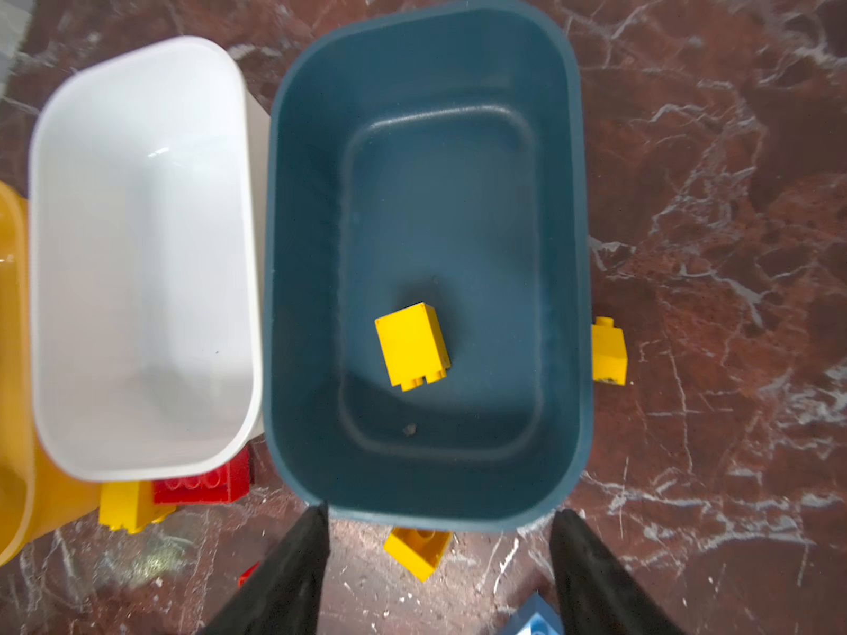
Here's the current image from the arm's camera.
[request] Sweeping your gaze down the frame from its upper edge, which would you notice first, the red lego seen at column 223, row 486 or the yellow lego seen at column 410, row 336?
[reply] the yellow lego
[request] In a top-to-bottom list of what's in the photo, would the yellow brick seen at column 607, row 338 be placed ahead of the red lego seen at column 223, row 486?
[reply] yes
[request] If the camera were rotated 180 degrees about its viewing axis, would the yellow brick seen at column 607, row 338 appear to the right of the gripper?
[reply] no
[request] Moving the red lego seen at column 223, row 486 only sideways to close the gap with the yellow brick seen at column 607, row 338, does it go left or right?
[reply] right
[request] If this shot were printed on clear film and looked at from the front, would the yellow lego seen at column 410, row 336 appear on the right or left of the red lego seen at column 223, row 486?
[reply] right
